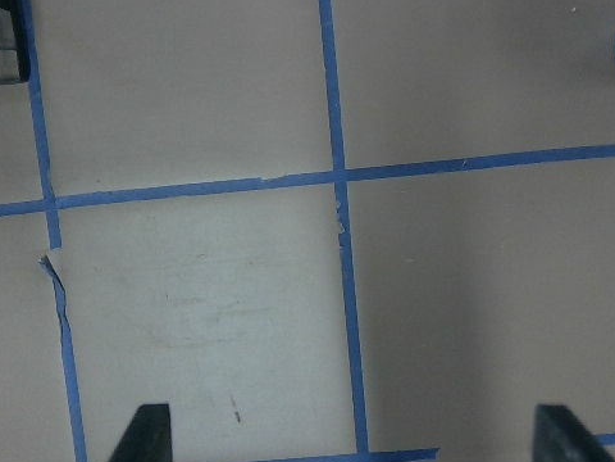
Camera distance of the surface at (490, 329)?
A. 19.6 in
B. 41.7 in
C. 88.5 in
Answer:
A
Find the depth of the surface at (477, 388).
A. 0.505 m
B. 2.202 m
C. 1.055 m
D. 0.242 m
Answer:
A
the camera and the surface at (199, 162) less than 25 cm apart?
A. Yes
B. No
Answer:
B
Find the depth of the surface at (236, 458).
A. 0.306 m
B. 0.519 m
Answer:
B
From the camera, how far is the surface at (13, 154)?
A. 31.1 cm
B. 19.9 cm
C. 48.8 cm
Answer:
C
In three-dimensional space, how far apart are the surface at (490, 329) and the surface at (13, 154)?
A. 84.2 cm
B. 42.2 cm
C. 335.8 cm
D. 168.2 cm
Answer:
B
